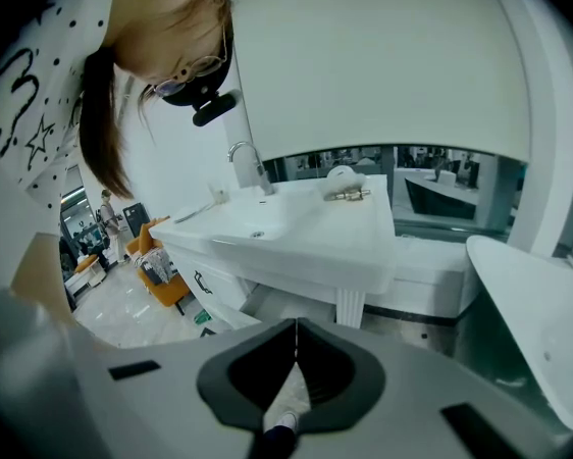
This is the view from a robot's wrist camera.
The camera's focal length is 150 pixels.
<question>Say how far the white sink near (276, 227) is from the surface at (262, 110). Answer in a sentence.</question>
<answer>The surface at (262, 110) lies at a distance from the white sink near (276, 227) of about 70.7 centimeters.</answer>
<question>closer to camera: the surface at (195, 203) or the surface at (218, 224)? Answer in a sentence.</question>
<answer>Of the surface at (195, 203) and the surface at (218, 224), the camera is closer to the surface at (218, 224).</answer>
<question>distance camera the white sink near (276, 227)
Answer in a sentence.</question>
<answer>The distance between the lens and the white sink near (276, 227) is 63.4 centimeters.</answer>
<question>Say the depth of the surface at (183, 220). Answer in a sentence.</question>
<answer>The depth of the surface at (183, 220) is 72.1 centimeters.</answer>
